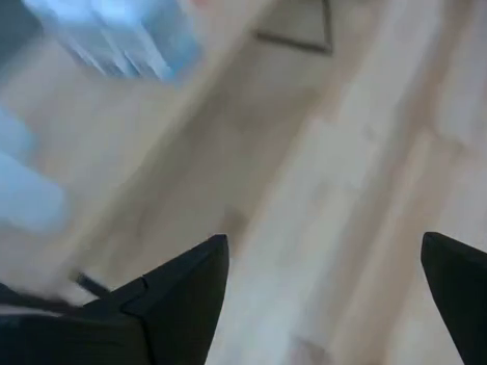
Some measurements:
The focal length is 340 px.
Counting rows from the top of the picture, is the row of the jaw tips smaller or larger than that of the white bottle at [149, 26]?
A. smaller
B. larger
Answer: B
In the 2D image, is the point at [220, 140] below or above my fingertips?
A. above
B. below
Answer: A
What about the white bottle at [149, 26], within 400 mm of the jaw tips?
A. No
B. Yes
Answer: B
